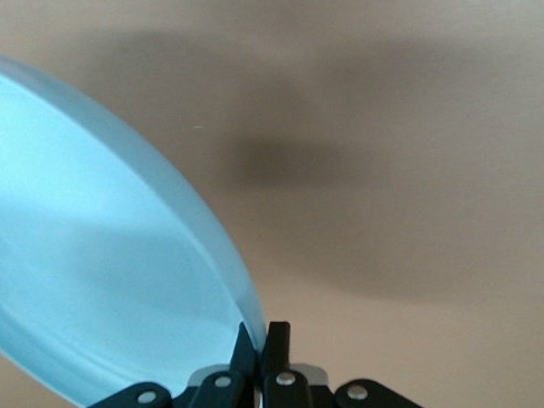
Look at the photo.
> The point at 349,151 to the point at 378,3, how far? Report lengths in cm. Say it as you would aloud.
ten centimetres
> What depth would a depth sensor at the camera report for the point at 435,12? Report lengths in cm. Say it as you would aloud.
twenty-five centimetres
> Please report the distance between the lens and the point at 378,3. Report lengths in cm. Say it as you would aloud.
twenty-five centimetres
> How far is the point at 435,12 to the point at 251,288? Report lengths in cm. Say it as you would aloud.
twenty centimetres
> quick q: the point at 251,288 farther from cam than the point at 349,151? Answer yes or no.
no
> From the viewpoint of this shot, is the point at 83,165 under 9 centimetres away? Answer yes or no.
no
